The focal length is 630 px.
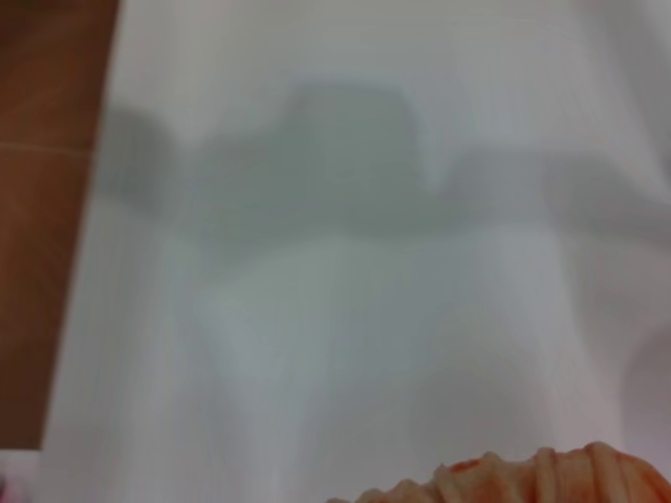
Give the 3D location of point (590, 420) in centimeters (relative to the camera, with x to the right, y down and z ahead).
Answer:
(13.1, 8.9, 33.9)

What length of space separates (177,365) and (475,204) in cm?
20.5

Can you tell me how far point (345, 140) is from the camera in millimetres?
405

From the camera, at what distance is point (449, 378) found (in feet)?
1.098

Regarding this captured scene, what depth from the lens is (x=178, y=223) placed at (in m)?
0.350

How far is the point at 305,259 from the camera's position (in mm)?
355

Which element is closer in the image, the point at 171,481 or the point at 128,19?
the point at 171,481

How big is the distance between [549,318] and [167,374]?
21.4 centimetres

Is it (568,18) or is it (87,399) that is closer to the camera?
(87,399)

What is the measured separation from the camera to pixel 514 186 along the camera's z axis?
0.415 meters

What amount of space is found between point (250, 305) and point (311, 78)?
0.176 metres

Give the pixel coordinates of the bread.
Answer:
(524, 479)

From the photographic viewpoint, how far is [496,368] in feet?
1.125

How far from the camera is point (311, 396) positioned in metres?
0.315

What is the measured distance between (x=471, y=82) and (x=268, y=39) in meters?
0.147

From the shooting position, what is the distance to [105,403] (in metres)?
0.295

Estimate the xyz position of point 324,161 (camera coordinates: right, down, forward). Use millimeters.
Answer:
(-11, -56, 393)
